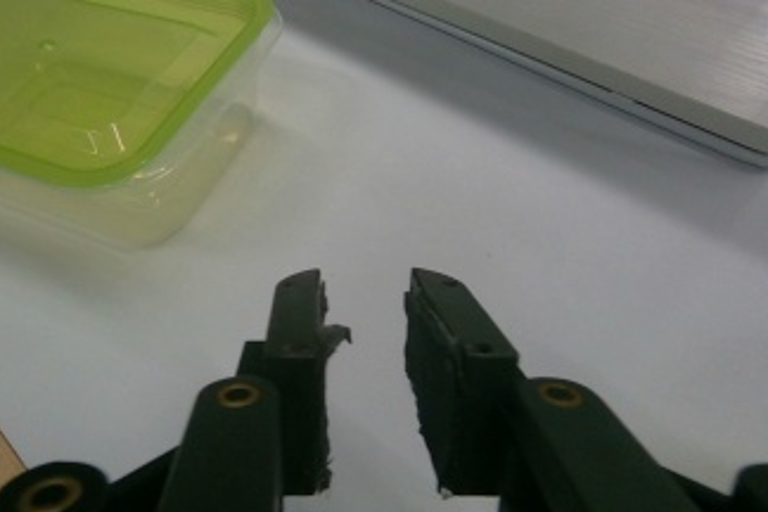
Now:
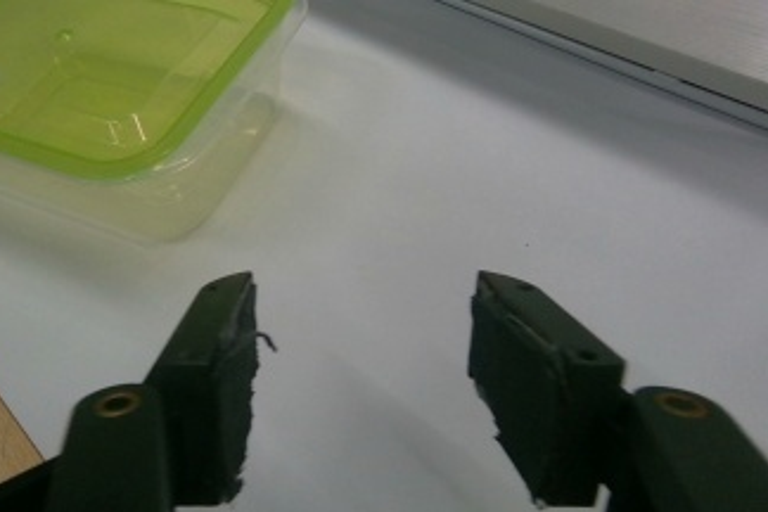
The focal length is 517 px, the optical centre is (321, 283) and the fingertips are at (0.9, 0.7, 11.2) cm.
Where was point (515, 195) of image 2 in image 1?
[478, 207]
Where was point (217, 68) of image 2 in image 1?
[196, 79]
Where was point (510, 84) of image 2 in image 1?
[478, 100]
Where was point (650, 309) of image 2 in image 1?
[597, 318]
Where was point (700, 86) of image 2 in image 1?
[653, 107]
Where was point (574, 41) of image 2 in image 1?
[542, 62]
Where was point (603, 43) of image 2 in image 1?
[567, 65]
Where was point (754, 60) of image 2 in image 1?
[701, 85]
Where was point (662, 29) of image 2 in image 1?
[620, 53]
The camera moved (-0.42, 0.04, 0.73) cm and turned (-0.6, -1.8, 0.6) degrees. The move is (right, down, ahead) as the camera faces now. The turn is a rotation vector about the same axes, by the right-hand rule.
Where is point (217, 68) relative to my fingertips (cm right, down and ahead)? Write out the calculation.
Same point in image 1: (196, 79)
Lens distortion: small
With the camera's turn undone = (196, 79) rotated by (0.6, 1.8, -0.6) degrees = (210, 75)
Shift in x = 210 - 217 = -7 px, too small to triangulate
Estimated depth: about 16.2 cm
Right of the camera = (x - centre x) * depth / focal length = (217 - 321) * 16.2 / 517 = -3.3 cm
Down from the camera = (y - centre y) * depth / focal length = (68 - 283) * 16.2 / 517 = -6.7 cm
Offset = (right, down, depth) - fingertips = (-3.3, -6.7, 16.2) - (0.9, 0.7, 11.2) = (-4.2, -7.4, 5.0) cm
Between the fingers? no
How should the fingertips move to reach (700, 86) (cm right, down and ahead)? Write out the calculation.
Same point in image 1: (653, 107)
Lens distortion: small
With the camera's turn undone = (653, 107) rotated by (0.6, 1.8, -0.6) degrees = (676, 94)
Shift in x = 676 - 700 = -24 px
Pixels from centre = 676 - 321 = 355 px
Depth = (focal length * move right - pixels from centre * move ahead) / shift = (517 * (-0.42) - 355 * 0.73) / (-24) = (-217.14 - 259.15) / (-24) = -476.29 / (-24) = 19.8 cm
Right of the camera: about 14.7 cm
Down from the camera: about -7.6 cm
Offset = (right, down, depth) - fingertips = (14.7, -7.6, 19.8) - (0.9, 0.7, 11.2) = (13.8, -8.3, 8.6) cm
Between the fingers? no
